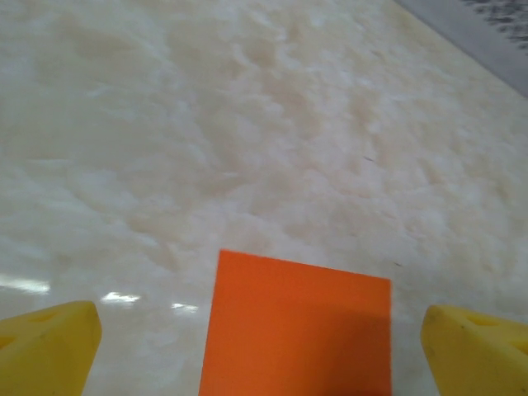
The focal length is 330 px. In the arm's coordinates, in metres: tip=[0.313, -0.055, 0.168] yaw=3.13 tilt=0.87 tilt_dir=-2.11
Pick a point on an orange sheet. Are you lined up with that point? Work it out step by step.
Orange sheet: at (298, 329)
Where the gripper would land if it went straight down: (145, 301)
Error right in the image ≈ 0.126 m
Error up in the image ≈ -0.023 m
Image right, in the arm's axes = (cos(yaw), sin(yaw)) = (cos(3.13), sin(3.13)) = (-1.000, 0.012)
Image up, in the arm's axes = (-sin(yaw), cos(yaw)) = (-0.012, -1.000)
Move = error right × image right + error up × image up = 0.126 × (-1.000, 0.012) + (-0.023) × (-0.012, -1.000) = (-0.126, 0.025) m
New position = tip + move = (0.313, -0.055) + (-0.126, 0.025) = (0.187, -0.030) m
Distance to move = √((-0.126)² + 0.025²) = 0.128 m
Lined up (within 0.02 m)? 0.128 ≥ 0.02, so no
